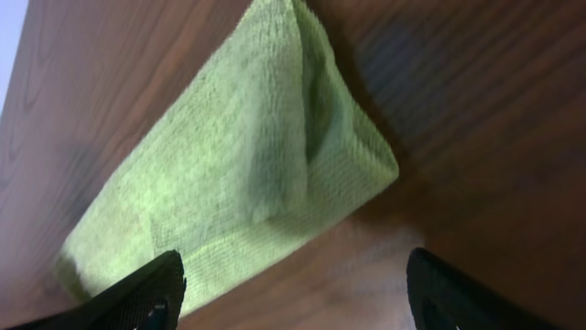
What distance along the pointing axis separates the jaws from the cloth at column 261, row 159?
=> ~0.037 metres
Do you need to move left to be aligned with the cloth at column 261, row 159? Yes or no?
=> yes
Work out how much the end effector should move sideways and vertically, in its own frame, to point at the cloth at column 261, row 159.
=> left 0.012 metres, up 0.024 metres
